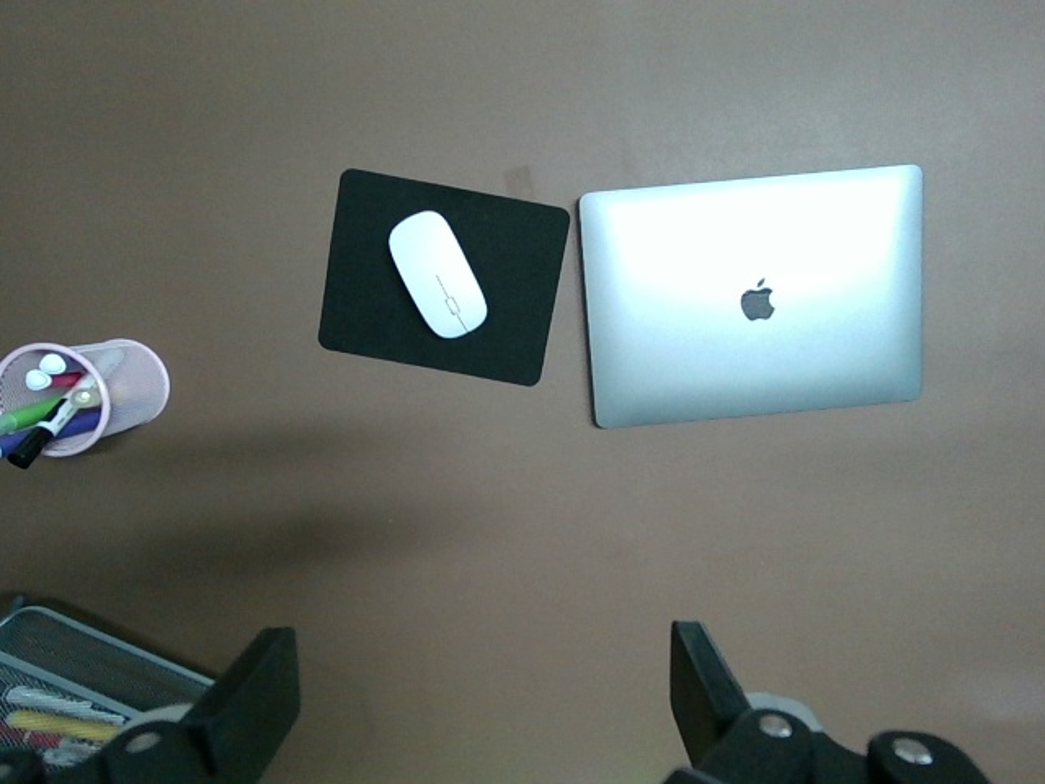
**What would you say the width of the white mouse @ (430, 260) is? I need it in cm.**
5.5 centimeters.

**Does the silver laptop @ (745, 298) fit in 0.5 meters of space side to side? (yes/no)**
Yes.

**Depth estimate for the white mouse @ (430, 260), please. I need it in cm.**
54.9 centimeters.

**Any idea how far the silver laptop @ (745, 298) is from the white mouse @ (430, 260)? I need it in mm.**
281 millimeters.

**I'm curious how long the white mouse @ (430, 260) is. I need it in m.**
0.113 meters.

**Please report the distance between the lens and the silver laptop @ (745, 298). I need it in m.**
0.564 meters.

